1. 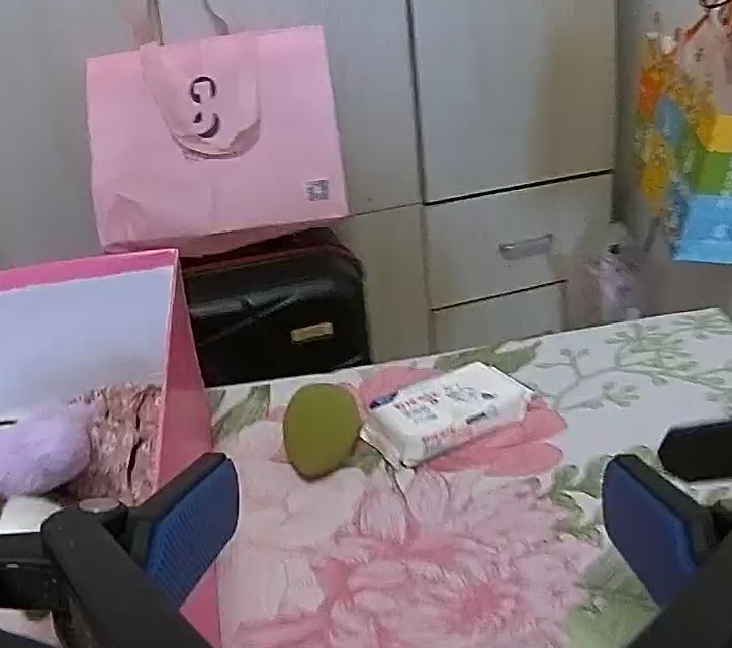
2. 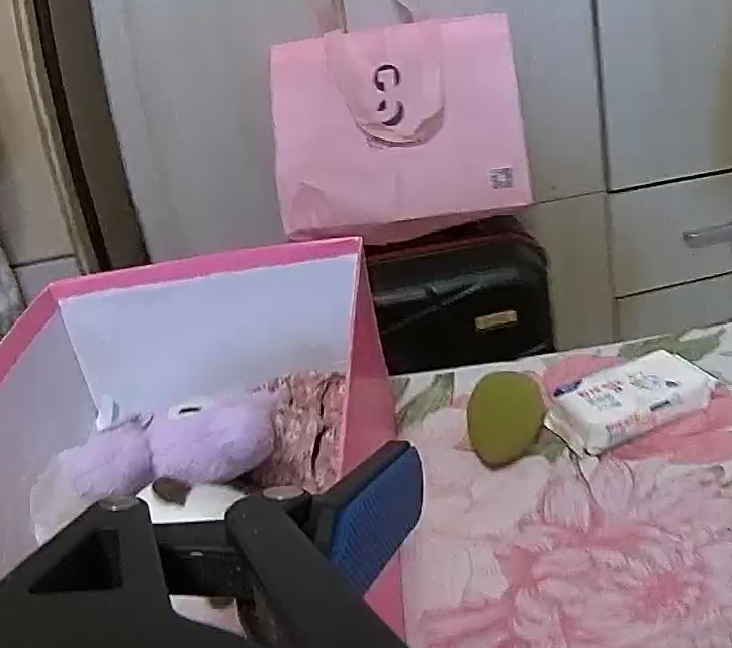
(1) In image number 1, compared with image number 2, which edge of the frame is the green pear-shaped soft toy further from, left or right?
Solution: right
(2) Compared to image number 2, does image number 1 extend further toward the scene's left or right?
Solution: right
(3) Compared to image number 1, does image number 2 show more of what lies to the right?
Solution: no
